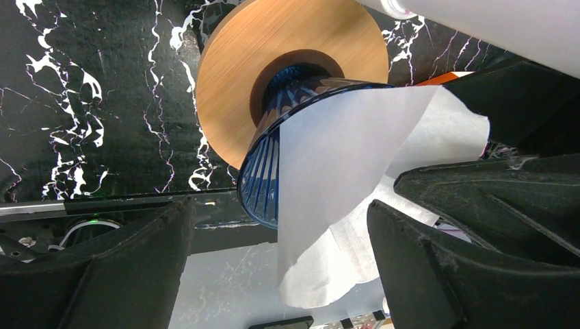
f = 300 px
Left/right offset of the white paper filter with respect to the end effector?
A) right: 1.9in
B) left: 1.9in
A

What is the depth gap between the gripper fingertips and the white paper filter, along the approach direction only? Measure in inches.
0.2in

